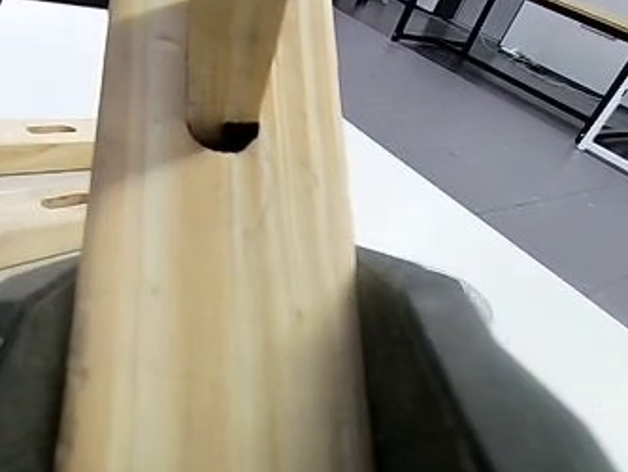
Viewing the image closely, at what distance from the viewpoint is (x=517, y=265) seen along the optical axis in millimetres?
462

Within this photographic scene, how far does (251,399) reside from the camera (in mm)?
78

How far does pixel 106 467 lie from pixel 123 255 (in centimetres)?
2.8

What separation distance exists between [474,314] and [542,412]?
0.051 ft

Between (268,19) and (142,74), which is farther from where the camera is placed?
(142,74)

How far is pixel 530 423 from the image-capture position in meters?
0.061

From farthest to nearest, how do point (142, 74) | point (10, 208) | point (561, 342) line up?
1. point (561, 342)
2. point (10, 208)
3. point (142, 74)

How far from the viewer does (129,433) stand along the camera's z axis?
0.239ft

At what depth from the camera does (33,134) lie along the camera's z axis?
0.319 meters

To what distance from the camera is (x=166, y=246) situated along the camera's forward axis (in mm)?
82

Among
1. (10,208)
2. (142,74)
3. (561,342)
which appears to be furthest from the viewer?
(561,342)

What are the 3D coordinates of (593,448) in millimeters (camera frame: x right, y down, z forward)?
(27, 20, 61)

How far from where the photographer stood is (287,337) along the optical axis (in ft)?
0.268

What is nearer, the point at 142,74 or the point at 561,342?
the point at 142,74

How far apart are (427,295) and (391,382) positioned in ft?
0.040

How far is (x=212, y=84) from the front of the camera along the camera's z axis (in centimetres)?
7.9

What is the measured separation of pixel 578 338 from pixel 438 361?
377 mm

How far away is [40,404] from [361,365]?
0.141 feet

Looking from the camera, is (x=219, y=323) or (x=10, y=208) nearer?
(x=219, y=323)

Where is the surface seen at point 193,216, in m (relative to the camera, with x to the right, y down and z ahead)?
(-0.018, -0.003, 0.084)

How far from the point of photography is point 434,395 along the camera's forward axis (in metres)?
0.065

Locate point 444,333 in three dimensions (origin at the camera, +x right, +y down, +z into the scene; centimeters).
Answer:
(1.5, 1.1, 7.1)

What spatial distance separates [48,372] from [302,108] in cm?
5.6
